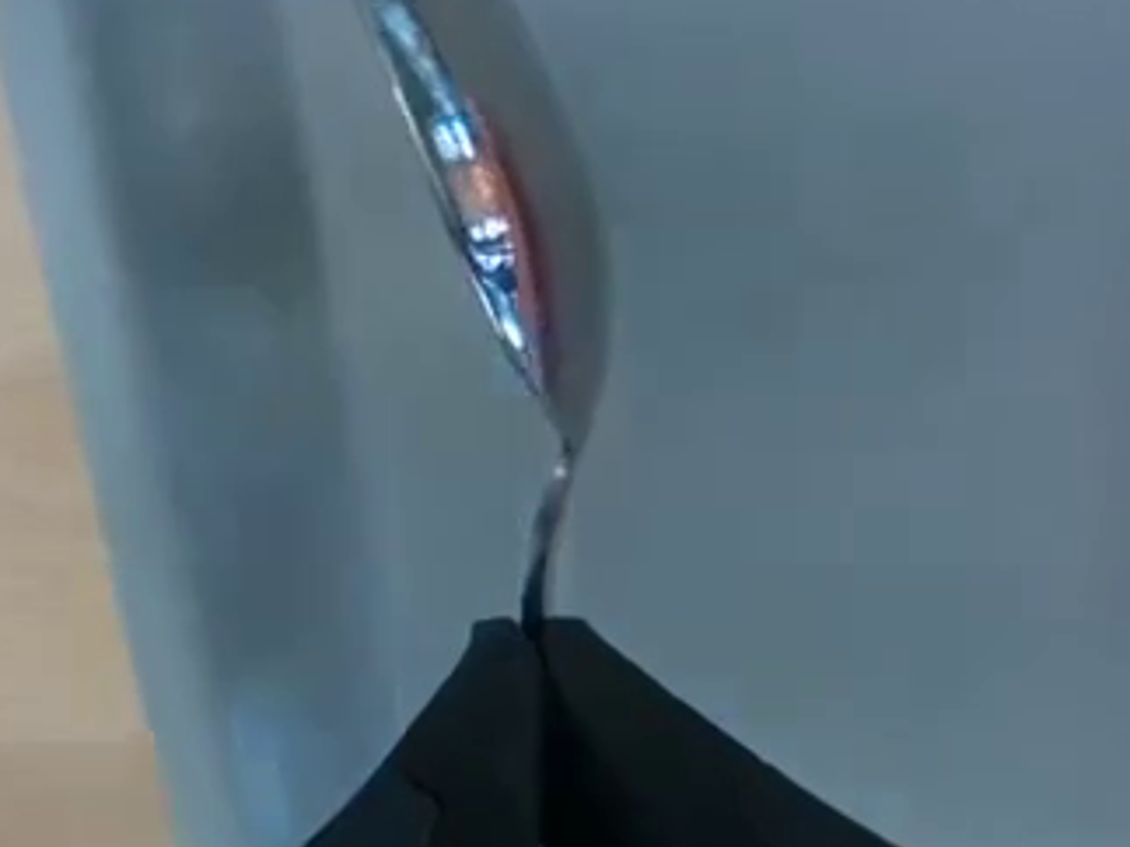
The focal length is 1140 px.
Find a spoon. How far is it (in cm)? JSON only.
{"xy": [470, 85], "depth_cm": 11.2}
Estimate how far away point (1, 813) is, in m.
0.155
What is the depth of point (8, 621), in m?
0.146
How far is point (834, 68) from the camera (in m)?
0.105
